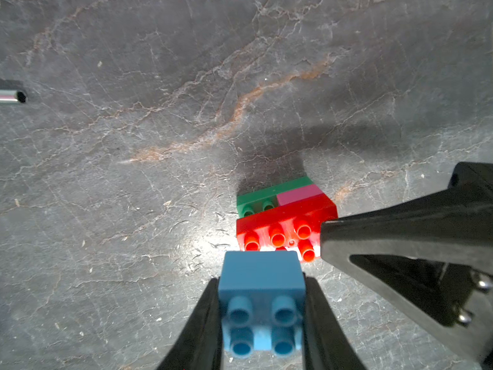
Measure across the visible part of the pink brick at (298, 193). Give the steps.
Actual size: about 3.3 cm
Edges: (277, 200), (318, 188)
Size in pixels = sqrt((318 - 277)^2 + (200 - 188)^2) = 43 px
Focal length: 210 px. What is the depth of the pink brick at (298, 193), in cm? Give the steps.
Depth = focal length * actual size / size in pixels = 210 * 3.3 / 43 = 16.1 cm
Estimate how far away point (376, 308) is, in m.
0.23
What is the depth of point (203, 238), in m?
0.19
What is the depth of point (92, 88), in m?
0.15
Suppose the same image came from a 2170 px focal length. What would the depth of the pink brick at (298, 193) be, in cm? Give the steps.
Depth = focal length * actual size / size in pixels = 2170 * 3.3 / 43 = 166.5 cm
